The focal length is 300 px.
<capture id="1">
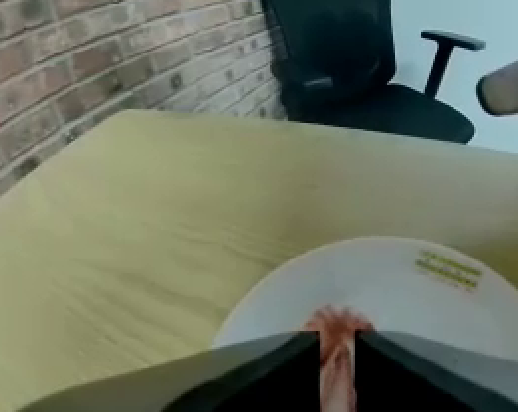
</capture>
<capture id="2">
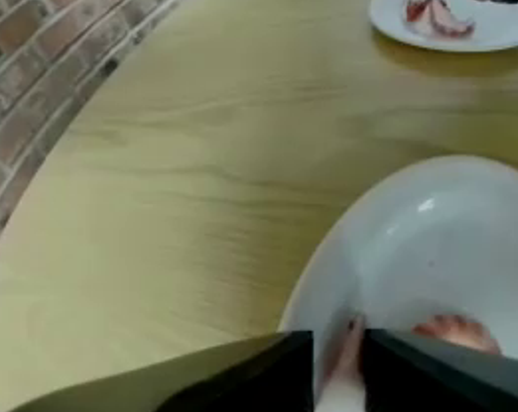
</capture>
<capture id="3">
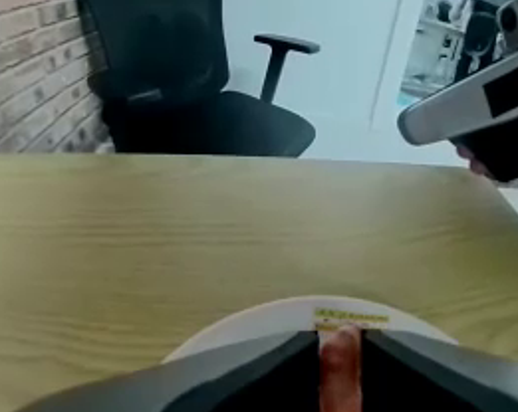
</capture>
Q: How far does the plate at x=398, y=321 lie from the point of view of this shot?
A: 122 millimetres
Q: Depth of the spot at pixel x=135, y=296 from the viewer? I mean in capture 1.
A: 180 millimetres
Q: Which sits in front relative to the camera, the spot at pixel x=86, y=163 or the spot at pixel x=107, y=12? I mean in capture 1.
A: the spot at pixel x=86, y=163
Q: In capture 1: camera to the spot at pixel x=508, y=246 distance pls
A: 135 millimetres
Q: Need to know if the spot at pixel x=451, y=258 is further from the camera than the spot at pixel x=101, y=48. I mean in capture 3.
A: no
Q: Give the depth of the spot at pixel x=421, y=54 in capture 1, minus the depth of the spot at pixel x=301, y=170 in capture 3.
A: 764 millimetres
